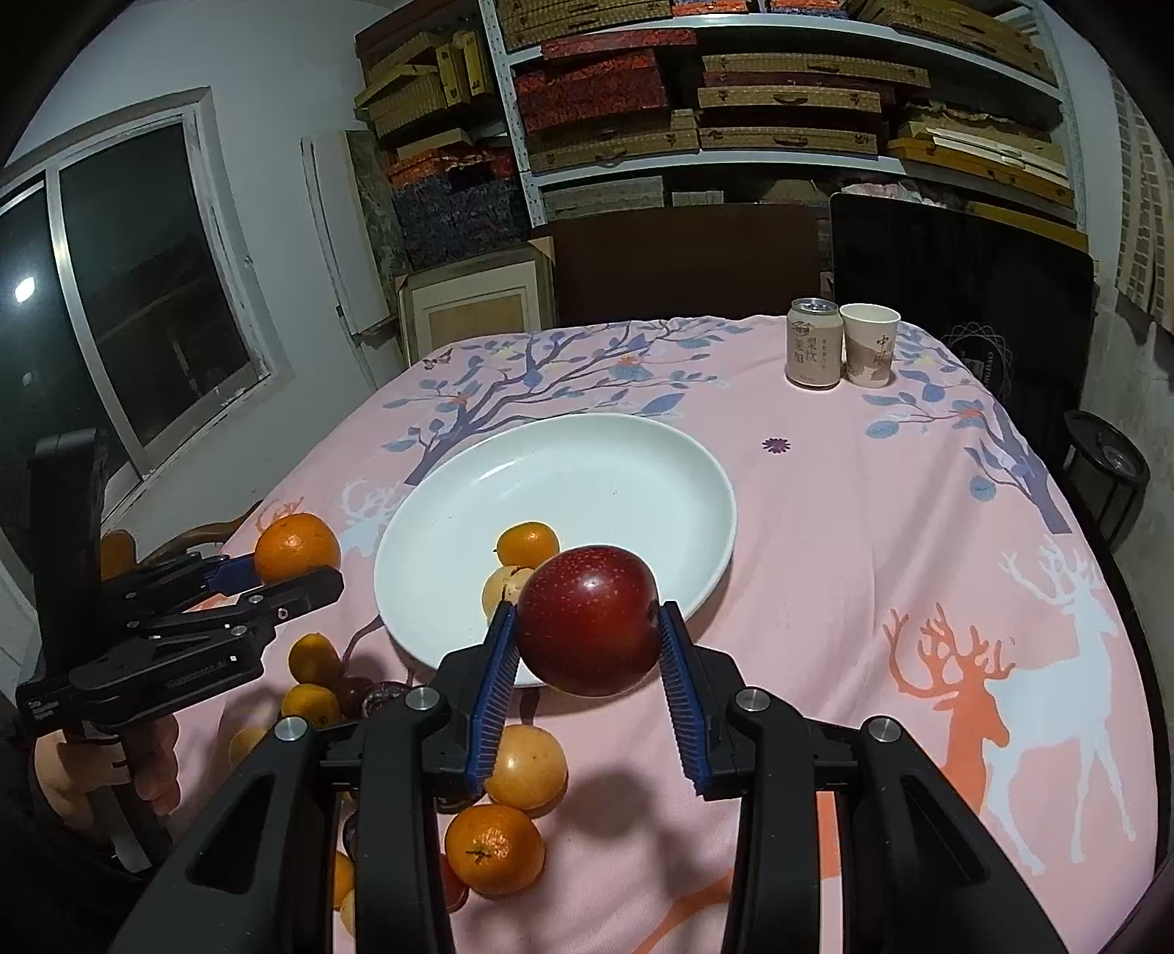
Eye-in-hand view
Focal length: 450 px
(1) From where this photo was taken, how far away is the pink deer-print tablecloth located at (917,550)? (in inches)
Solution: about 9.5 inches
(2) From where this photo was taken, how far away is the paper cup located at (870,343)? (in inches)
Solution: about 15.7 inches
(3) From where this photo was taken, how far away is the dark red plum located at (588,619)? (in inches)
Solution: about 4.0 inches
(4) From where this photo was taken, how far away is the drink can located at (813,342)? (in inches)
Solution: about 16.3 inches
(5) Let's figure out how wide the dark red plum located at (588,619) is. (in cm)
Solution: about 3.5 centimetres
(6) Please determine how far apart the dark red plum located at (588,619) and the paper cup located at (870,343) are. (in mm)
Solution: about 466 millimetres
